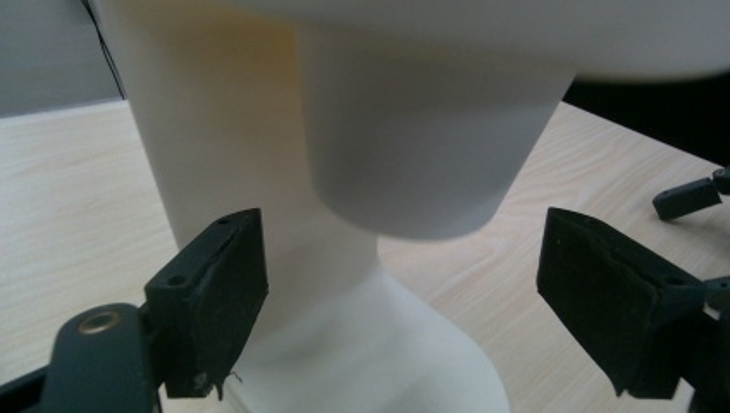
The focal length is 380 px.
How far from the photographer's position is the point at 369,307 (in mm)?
217

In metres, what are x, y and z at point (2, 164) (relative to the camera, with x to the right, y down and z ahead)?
(-0.316, -0.037, 0.324)

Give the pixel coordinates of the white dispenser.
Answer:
[362,147]

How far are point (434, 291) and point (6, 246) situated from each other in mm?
285

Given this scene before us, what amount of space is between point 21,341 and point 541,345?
0.280 m

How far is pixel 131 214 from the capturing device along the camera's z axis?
0.279 meters

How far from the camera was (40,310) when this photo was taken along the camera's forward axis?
21.1 centimetres

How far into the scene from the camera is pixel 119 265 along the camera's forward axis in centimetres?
23.9

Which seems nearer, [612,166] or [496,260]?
[496,260]

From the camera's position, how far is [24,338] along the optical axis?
0.197m

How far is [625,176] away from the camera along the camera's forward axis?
1.152 feet

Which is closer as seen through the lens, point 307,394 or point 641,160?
point 307,394

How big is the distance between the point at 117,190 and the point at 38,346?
141mm

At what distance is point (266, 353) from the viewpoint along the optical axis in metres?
0.191

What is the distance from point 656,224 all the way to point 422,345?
0.235 meters

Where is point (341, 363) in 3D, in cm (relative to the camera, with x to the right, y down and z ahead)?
(-1.2, 8.0, 18.9)

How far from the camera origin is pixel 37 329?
20.1 cm

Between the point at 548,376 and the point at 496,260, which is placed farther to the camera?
the point at 496,260
